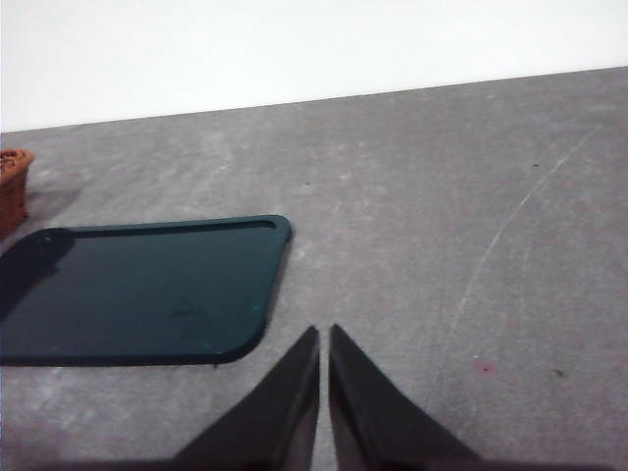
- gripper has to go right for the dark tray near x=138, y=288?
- No.
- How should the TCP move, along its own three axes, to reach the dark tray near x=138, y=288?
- Left 5.6 inches, then down 3.7 inches, then forward 8.0 inches.
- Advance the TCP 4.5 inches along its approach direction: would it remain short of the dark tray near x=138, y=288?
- Yes.
